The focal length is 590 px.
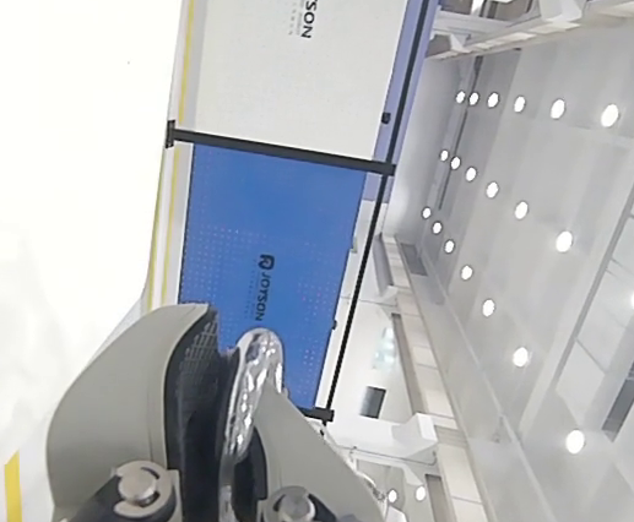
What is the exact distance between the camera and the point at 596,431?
7527 mm

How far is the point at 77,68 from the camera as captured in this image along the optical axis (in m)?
0.411

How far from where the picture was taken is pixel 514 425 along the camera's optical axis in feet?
27.500

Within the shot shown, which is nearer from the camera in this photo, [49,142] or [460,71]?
[49,142]

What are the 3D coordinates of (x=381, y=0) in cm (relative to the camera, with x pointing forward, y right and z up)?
(290.3, 28.0, 115.6)

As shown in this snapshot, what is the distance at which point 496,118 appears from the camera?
9777 mm

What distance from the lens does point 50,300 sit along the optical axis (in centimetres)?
44.1

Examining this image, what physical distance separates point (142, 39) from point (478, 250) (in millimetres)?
9353

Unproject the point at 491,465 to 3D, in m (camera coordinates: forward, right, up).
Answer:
(8.182, 2.451, -2.838)

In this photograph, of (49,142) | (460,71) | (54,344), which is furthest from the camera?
(460,71)

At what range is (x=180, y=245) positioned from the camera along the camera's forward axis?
3.313 meters

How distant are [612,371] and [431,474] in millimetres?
2559

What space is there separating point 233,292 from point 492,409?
6128 millimetres

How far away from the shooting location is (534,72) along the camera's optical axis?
9.486 m

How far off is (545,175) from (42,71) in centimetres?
925.4

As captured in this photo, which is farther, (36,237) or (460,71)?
(460,71)

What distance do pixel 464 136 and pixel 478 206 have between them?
1.089 m

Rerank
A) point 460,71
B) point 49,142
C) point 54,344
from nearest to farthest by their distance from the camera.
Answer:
1. point 49,142
2. point 54,344
3. point 460,71

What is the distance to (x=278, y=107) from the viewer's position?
10.144 feet

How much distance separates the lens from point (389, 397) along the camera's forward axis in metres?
8.072

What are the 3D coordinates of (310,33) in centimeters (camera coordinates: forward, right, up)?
(296.3, -3.9, 105.1)

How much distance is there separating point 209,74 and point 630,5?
673.0 cm
